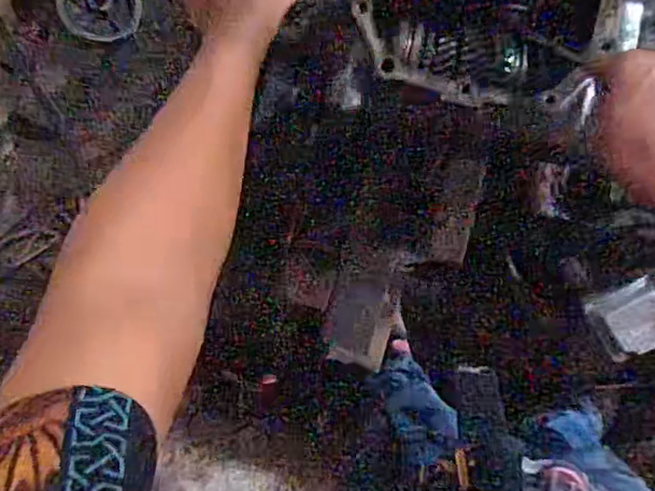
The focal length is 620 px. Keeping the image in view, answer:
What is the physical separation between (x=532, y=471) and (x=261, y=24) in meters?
0.390

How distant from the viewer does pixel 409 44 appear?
51.8 centimetres

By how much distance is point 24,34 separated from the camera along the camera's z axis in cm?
121.1

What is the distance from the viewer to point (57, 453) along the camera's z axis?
21.3cm

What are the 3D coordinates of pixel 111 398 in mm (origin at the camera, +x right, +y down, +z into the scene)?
(-83, 58, 235)

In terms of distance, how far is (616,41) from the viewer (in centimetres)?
49.8

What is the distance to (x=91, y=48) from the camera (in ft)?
4.404

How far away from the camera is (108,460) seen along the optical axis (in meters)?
0.222

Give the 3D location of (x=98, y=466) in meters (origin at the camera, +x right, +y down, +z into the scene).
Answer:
(-0.082, 0.079, 0.219)

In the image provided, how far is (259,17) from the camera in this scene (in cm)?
41.0

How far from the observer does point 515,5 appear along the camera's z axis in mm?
515

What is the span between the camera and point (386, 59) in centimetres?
51.3

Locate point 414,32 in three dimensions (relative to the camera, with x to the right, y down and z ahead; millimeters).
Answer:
(72, -180, 517)
